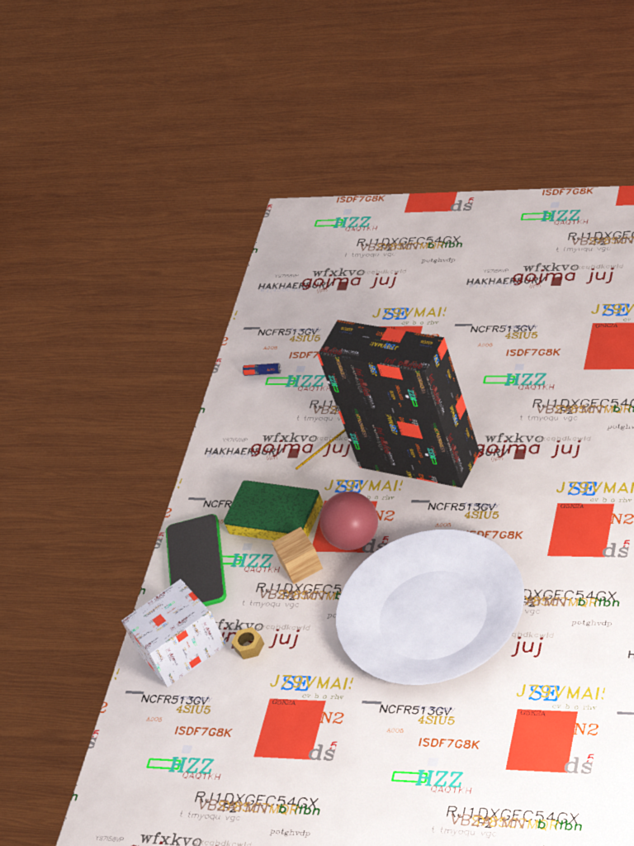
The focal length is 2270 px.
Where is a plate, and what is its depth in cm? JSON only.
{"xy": [430, 606], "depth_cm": 269.8}
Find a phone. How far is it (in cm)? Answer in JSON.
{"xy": [197, 558], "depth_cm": 283.8}
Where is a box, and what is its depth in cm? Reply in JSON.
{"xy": [399, 402], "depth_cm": 273.0}
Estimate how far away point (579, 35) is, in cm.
440.0
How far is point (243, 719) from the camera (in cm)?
266.4
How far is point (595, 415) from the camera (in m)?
2.84
